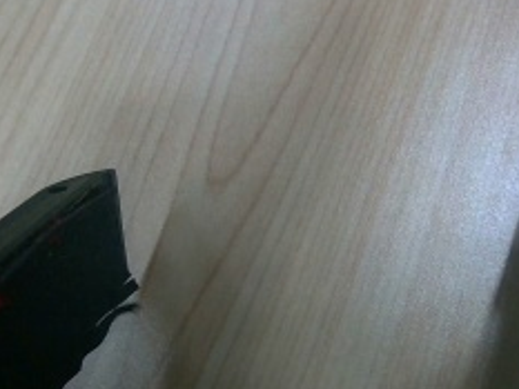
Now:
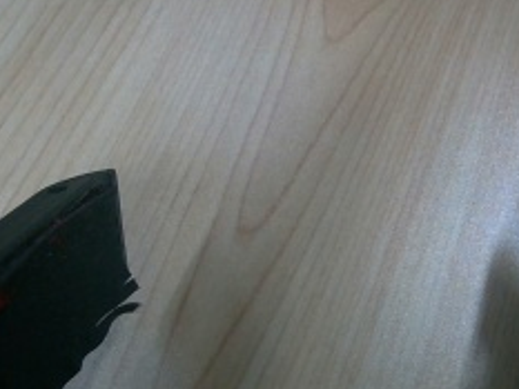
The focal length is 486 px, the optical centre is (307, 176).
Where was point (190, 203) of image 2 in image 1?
[155, 154]
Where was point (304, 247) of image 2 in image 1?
[278, 198]
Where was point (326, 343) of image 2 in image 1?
[304, 296]
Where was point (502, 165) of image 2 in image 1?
[489, 103]
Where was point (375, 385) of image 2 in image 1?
[355, 337]
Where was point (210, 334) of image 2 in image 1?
[183, 291]
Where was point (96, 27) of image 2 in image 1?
out of view
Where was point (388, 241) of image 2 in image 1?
[368, 188]
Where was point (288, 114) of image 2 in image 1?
[258, 52]
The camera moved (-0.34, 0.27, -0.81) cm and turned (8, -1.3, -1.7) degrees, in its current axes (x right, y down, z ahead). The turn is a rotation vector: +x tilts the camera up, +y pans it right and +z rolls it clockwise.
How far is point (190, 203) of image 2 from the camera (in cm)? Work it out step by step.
In image 1: (155, 154)
Lens distortion: small
With the camera's turn undone = (155, 154) rotated by (-8, 1.3, 1.7) degrees = (166, 218)
Shift in x = 166 - 190 = -24 px
Pixels from centre = 166 - 307 = -141 px
Depth = (focal length * move right - pixels from centre * move ahead) / shift = (486 * (-0.34) - (-141) * (-0.81)) / (-24) = (-165.24 - 114.21) / (-24) = -279.45 / (-24) = 11.6 cm
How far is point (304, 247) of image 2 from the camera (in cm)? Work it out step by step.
In image 1: (278, 198)
Lens distortion: small
With the camera's turn undone = (278, 198) rotated by (-8, 1.3, 1.7) degrees = (287, 266)
Shift in y = 266 - 247 = 19 px
Pixels from centre = 266 - 176 = 90 px
Depth = (focal length * move down - pixels from centre * move ahead) / shift = (486 * 0.27 - 90 * (-0.81)) / 19 = (131.22 - (-72.9)) / 19 = 204.12 / 19 = 10.7 cm
